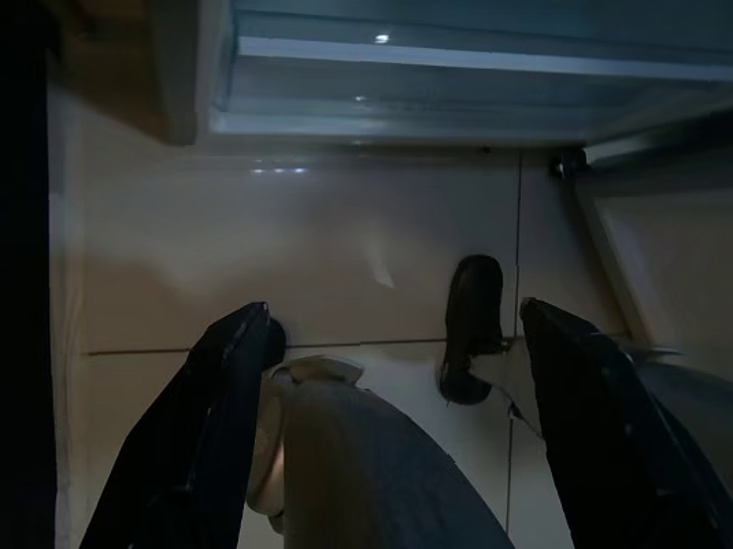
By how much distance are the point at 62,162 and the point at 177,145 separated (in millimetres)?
126

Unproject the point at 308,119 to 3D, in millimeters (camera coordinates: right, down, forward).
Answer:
(-61, -165, 592)

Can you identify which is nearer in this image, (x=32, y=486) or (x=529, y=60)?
(x=529, y=60)

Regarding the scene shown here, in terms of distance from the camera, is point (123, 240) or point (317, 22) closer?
point (317, 22)

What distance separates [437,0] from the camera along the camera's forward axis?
1.356ft

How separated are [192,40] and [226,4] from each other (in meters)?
0.045

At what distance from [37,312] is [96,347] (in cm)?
7.3

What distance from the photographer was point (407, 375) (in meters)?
0.736

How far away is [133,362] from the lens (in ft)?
2.146

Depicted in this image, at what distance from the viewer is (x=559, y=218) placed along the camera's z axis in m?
0.788

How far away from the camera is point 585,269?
2.626 ft

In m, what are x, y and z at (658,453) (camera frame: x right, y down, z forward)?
(0.038, 0.023, 0.073)

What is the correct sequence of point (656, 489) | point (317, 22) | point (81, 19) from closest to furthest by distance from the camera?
point (656, 489) → point (317, 22) → point (81, 19)

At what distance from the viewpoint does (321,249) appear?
2.295 feet

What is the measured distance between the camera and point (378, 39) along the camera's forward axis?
0.397m

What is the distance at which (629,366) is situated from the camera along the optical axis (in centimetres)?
8.6

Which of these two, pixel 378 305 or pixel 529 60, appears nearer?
pixel 529 60

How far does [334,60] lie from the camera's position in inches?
15.20

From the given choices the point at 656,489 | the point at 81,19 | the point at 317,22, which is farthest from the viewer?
the point at 81,19

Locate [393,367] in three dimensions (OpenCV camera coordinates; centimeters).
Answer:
(3.6, 12.1, 73.1)

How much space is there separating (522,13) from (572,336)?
0.414 meters

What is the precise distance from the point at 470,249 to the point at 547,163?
16.8 centimetres

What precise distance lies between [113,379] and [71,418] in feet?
0.199
